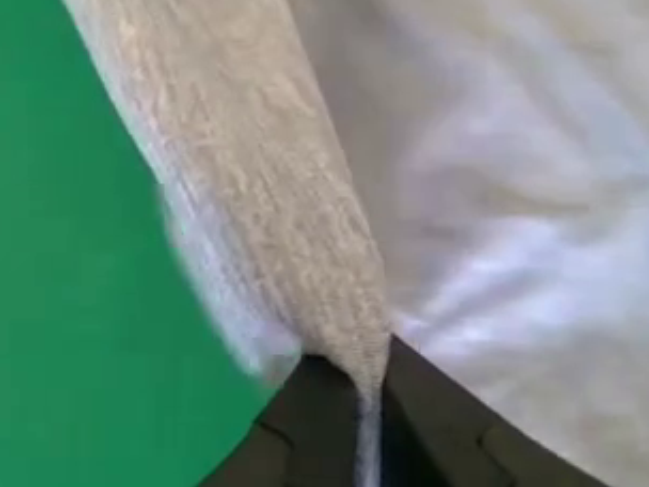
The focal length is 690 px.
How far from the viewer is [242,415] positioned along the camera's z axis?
239 millimetres

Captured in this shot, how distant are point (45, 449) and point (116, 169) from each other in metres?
0.107

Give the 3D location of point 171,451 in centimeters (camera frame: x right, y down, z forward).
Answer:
(-5.3, 7.3, 23.7)

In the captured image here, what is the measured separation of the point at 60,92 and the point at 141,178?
0.051 metres

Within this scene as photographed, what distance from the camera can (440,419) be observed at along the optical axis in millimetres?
75

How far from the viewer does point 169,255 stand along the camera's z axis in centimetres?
25.4

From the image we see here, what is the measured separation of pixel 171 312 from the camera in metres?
0.249

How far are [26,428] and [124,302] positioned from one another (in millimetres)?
57

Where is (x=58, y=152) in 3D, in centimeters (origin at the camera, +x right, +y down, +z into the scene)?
(-10.5, -3.6, 26.7)

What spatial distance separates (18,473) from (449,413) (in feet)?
0.697

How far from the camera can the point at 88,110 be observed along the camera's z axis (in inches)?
10.62

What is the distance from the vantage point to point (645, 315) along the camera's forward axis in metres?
0.225

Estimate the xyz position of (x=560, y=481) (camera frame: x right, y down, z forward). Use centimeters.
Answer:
(2.1, 2.1, 6.3)

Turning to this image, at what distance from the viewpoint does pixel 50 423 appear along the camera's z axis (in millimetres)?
242

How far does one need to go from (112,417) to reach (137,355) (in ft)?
0.077

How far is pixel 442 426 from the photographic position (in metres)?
0.074

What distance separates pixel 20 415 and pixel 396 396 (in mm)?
206

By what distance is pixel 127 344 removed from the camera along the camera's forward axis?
0.248 metres
